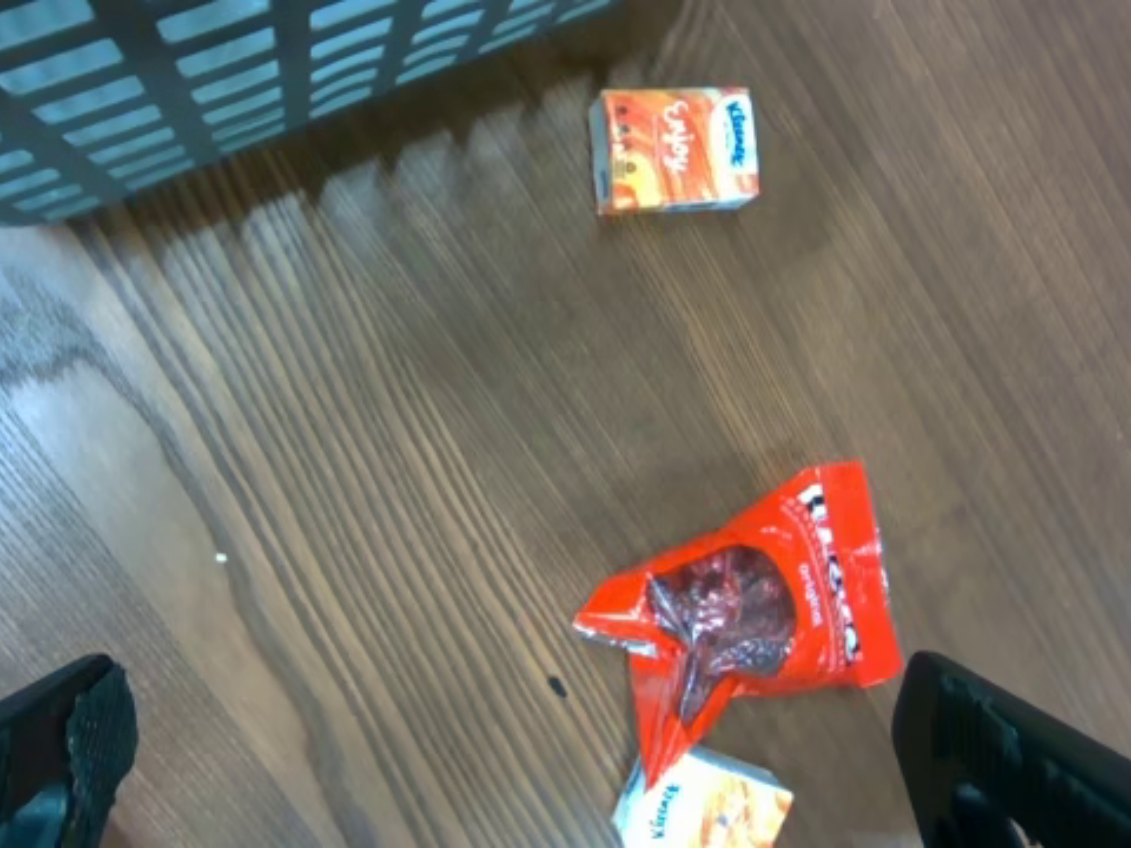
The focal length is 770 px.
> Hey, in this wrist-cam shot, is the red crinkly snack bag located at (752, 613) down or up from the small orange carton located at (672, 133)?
down
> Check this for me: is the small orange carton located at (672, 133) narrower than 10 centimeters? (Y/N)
Y
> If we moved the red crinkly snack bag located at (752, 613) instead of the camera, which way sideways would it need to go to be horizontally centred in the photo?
left
